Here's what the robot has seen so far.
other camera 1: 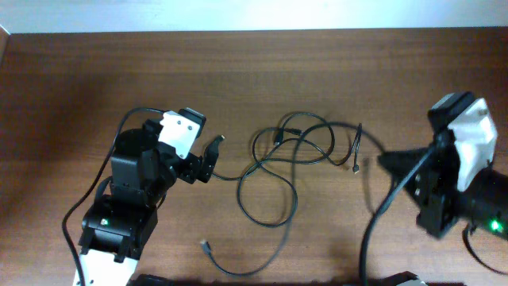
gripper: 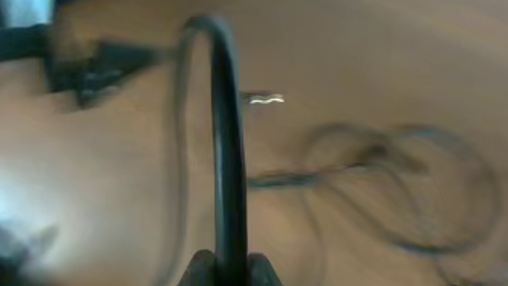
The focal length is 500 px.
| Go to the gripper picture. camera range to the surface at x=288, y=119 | 67.4 centimeters |
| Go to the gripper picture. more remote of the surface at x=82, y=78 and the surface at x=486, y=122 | The surface at x=486, y=122 |
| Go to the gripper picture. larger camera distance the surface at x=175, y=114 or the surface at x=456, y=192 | The surface at x=175, y=114 |
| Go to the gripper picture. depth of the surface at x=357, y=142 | 64.4 centimeters |
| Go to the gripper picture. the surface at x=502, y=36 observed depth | 68.1 centimeters |
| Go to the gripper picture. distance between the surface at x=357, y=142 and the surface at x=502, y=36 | 26.0 centimeters |
